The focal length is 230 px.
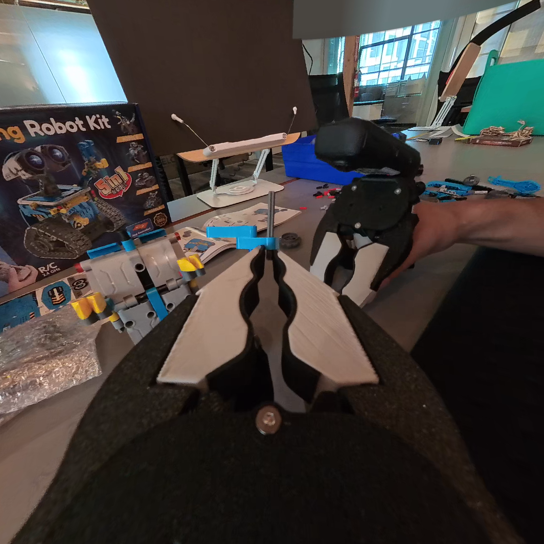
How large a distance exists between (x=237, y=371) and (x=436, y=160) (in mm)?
1026

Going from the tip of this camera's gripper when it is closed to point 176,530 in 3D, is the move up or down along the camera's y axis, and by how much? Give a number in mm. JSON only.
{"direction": "down", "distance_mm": 57}

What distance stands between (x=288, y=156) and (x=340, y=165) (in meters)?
0.618

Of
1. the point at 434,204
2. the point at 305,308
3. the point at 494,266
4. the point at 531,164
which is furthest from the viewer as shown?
the point at 531,164

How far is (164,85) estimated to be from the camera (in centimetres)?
44.4

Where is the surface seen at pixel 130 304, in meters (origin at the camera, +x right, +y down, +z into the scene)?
(-0.109, 0.025, 0.176)

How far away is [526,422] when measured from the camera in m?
0.147

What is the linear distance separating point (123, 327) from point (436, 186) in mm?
702

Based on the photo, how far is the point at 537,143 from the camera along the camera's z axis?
2.879 ft

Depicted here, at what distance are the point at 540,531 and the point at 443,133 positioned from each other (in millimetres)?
1622

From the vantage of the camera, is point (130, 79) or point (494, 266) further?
point (130, 79)

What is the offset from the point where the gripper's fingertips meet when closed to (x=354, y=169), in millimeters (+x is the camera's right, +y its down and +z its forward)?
(67, -69, 34)

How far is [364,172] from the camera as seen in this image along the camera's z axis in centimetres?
21.0

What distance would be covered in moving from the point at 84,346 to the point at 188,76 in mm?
526

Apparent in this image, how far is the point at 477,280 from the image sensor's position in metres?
0.263

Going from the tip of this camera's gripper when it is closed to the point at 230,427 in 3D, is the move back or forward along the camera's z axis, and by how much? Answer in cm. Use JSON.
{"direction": "back", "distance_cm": 10.2}

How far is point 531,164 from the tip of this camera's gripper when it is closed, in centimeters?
95.9

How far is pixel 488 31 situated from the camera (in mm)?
1118

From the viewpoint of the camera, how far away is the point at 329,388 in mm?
64

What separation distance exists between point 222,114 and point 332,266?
0.459 m

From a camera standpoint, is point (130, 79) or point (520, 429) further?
point (130, 79)

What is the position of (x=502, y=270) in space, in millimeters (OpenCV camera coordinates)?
(273, -2, 271)

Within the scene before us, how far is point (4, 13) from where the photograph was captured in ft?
7.387

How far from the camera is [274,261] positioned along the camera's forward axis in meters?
0.128

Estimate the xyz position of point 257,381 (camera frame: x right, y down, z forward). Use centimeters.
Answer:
(-1.3, 9.9, 20.6)

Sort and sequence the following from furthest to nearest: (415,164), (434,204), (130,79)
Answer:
(130,79) > (434,204) > (415,164)

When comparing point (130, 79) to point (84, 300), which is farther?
point (130, 79)
